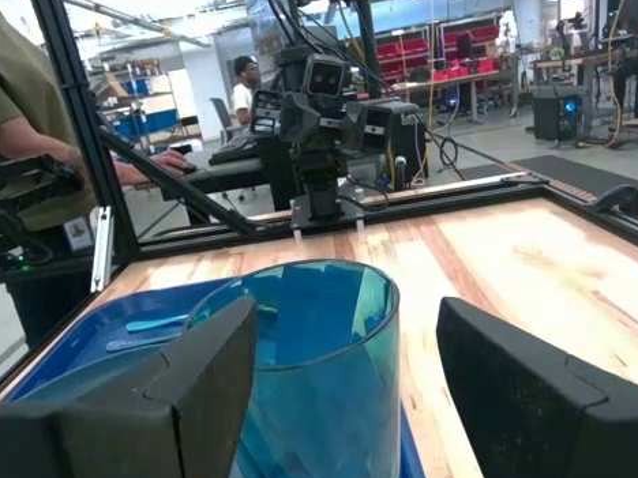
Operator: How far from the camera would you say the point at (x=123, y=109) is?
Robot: approx. 4.342 meters
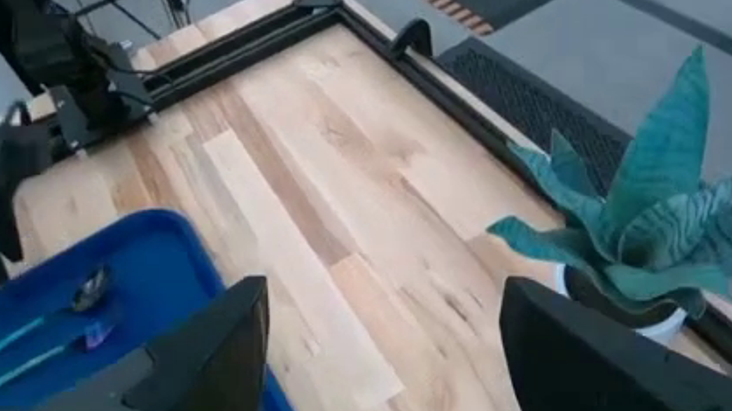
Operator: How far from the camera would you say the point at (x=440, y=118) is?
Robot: approx. 0.709 meters
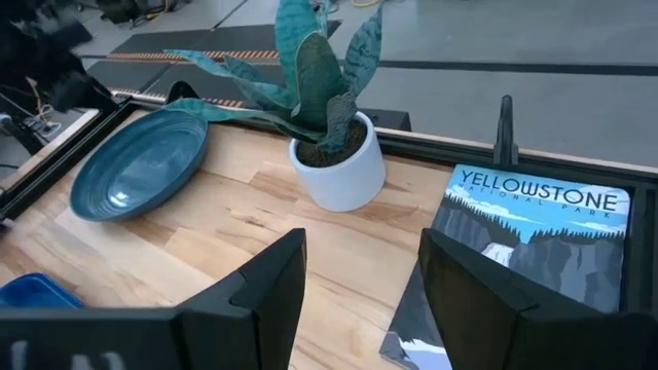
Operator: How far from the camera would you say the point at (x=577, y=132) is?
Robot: approx. 1.416 meters
